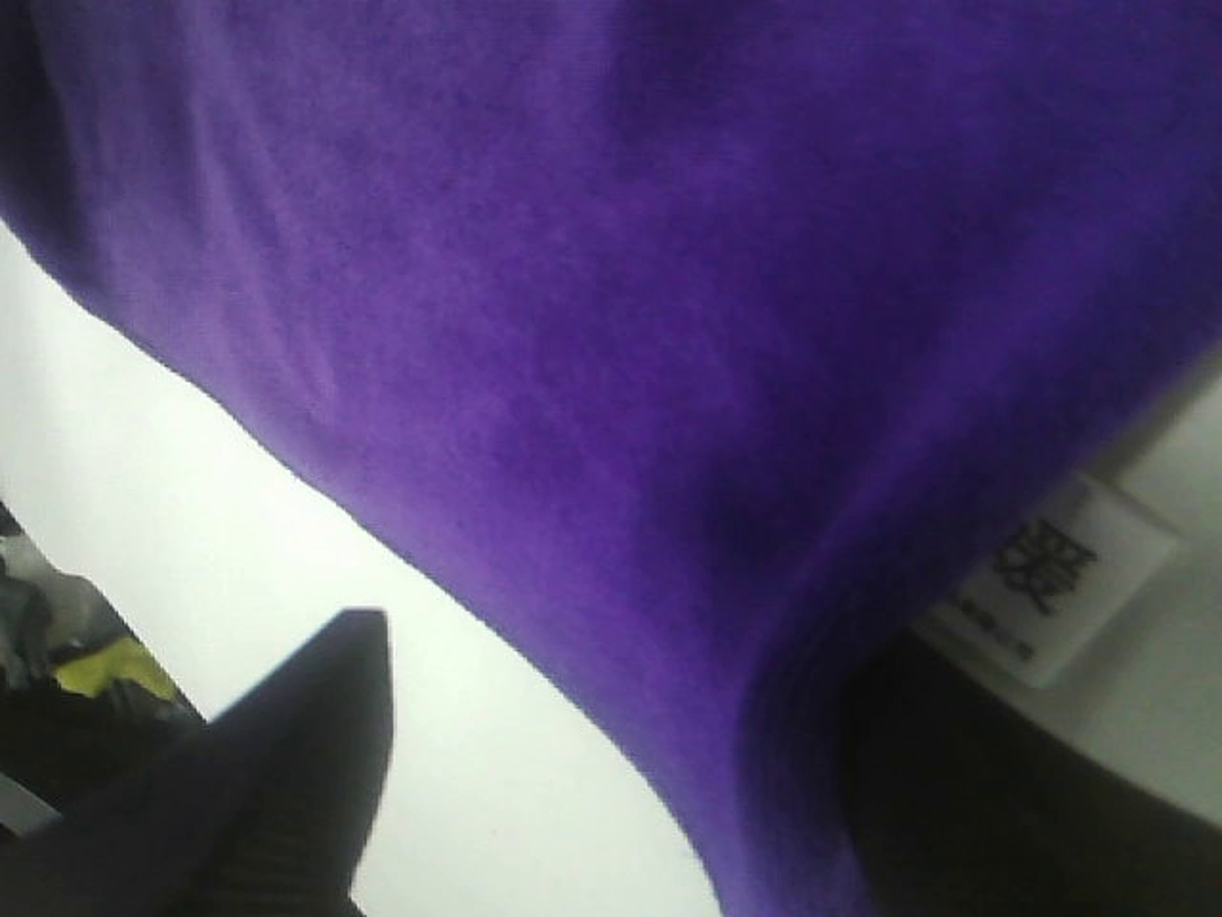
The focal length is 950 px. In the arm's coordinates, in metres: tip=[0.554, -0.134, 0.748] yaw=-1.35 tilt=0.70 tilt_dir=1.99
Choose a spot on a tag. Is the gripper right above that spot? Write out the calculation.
Tag: at (1089, 549)
Going straight down, the gripper lands at: (669, 624)
Offset right in the image ≈ 0.046 m
Offset up in the image ≈ 0.034 m
Image right, in the arm's axes = (cos(yaw), sin(yaw)) = (cos(-1.35), sin(-1.35)) = (0.219, -0.976)
Image up, in the arm's axes = (-sin(yaw), cos(yaw)) = (0.976, 0.219)
Move = offset right × image right + offset up × image up = 0.046 × (0.219, -0.976) + 0.034 × (0.976, 0.219) = (0.043, -0.037) m
New position = tip + move = (0.554, -0.134) + (0.043, -0.037) = (0.597, -0.171) m
Length of the move = √(0.043² + (-0.037)²) = 0.057 m
Lined up (within 0.02 m)? 0.057 ≥ 0.02, so no
